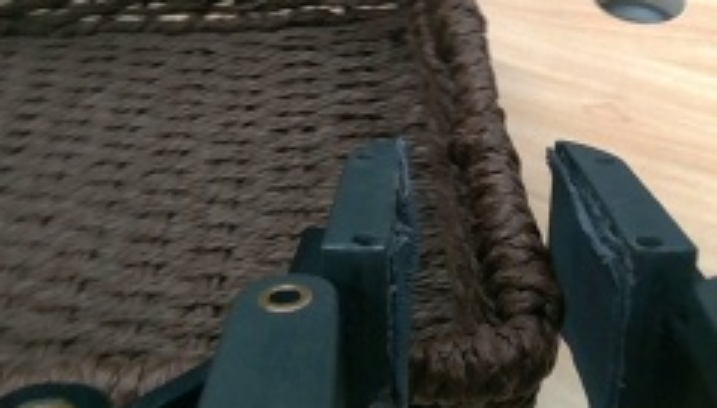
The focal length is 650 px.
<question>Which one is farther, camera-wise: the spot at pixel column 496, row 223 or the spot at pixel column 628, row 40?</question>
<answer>spot at pixel column 628, row 40</answer>
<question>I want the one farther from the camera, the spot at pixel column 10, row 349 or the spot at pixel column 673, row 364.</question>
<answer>spot at pixel column 10, row 349</answer>
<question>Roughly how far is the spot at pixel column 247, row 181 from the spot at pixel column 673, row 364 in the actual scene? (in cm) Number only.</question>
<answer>20.1</answer>
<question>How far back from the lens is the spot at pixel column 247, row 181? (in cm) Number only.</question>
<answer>25.6</answer>
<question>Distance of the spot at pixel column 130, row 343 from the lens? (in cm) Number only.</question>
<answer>21.8</answer>
